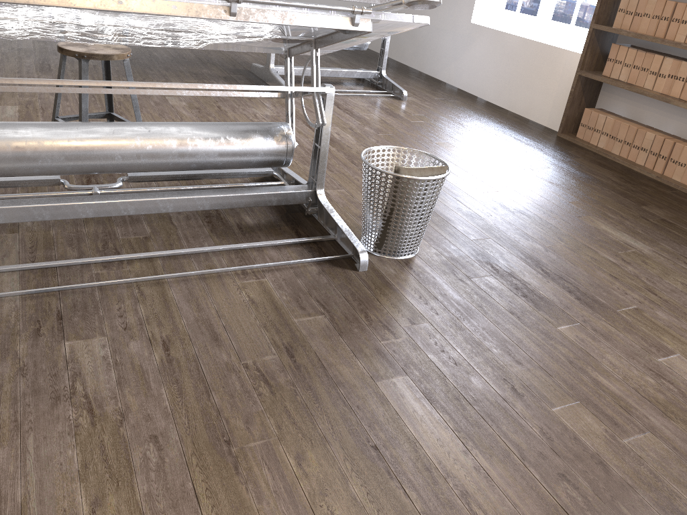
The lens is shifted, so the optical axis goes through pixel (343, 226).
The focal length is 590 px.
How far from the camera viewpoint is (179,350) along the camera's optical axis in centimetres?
168

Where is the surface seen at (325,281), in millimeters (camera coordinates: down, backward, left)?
(199, -2129, 66)

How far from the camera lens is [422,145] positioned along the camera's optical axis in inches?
150

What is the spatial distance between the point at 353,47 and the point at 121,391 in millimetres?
4213

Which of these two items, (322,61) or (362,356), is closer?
(362,356)

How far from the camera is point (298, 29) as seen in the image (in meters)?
2.10

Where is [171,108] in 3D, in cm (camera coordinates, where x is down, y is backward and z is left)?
(-76, -381, 110)

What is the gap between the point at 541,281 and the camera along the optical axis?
2355 mm

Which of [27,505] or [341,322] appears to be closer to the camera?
[27,505]

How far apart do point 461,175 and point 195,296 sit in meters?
1.94

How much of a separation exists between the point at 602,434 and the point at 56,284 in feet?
5.51

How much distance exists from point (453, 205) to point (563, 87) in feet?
7.23

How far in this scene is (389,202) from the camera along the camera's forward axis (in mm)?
2230

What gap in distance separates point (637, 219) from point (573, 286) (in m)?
1.05

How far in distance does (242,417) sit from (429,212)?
1149 mm

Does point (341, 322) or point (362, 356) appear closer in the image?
point (362, 356)

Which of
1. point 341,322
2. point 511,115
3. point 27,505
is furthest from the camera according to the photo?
point 511,115

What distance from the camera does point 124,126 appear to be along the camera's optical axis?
2.26m

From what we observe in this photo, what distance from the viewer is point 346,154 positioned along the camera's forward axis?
11.3 feet

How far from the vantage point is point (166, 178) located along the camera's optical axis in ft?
8.65

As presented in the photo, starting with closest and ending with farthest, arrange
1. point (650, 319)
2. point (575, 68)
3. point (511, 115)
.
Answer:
point (650, 319), point (575, 68), point (511, 115)

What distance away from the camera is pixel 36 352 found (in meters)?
1.59

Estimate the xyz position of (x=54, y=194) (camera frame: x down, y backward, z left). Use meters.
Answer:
(-0.13, -2.34, 1.14)
